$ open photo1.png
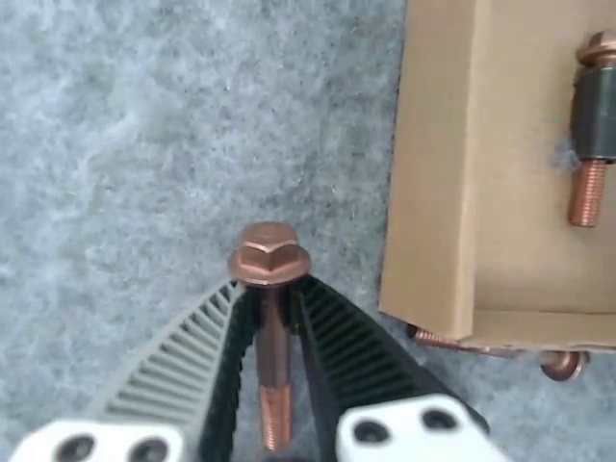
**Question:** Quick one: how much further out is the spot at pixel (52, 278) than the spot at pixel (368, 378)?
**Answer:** 0.039 m

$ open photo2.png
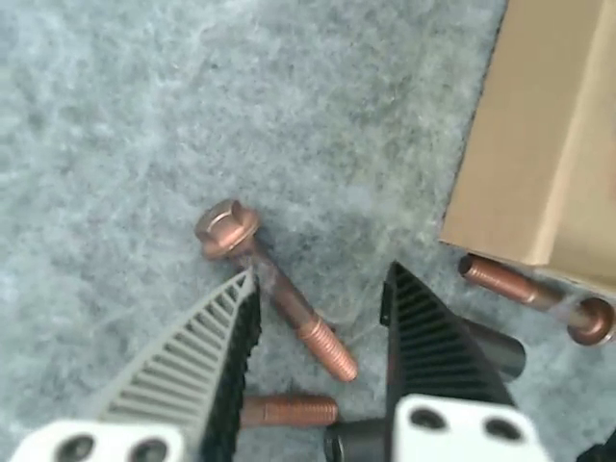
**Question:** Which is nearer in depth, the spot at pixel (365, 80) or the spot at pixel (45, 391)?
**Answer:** The spot at pixel (45, 391)

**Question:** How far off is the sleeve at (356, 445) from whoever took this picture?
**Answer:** 0.144 m

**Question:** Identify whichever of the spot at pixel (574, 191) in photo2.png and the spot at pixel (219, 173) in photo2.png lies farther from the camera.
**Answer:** The spot at pixel (574, 191) in photo2.png

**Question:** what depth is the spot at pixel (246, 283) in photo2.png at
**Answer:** 0.116 m

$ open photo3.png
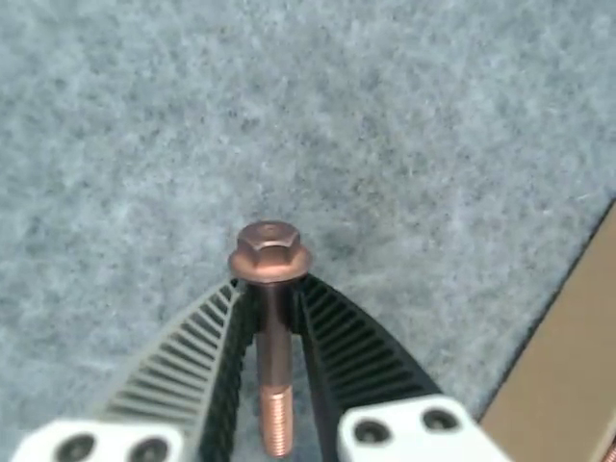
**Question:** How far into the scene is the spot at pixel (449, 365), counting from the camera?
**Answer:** 0.167 m

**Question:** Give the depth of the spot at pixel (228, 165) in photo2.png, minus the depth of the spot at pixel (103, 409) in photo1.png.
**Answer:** 0.055 m

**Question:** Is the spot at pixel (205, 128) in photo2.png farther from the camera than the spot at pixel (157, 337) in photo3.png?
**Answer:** Yes

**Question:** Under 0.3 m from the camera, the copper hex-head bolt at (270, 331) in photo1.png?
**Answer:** Yes

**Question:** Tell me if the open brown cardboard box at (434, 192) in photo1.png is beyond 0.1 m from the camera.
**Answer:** Yes

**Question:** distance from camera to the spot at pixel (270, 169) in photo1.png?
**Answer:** 0.146 m

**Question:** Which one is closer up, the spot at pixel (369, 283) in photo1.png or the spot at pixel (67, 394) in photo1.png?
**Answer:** The spot at pixel (67, 394) in photo1.png

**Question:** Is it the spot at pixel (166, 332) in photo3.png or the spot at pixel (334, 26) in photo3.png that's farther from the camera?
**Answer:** The spot at pixel (334, 26) in photo3.png

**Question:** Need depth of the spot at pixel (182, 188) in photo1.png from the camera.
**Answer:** 0.138 m

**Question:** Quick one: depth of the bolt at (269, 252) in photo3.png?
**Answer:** 0.105 m

